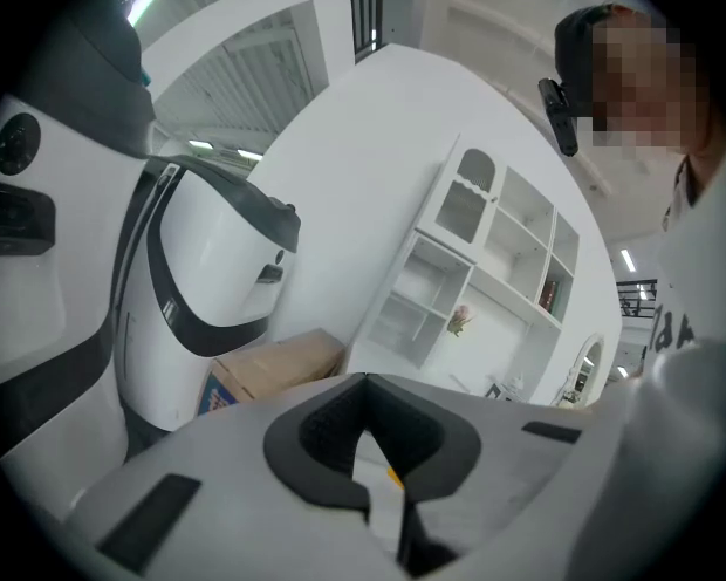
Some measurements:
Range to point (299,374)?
0.425 m

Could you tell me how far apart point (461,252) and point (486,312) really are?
0.497 m

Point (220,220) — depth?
0.352 m

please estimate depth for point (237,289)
0.438 m

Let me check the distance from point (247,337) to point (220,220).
0.403 m

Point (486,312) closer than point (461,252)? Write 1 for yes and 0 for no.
0

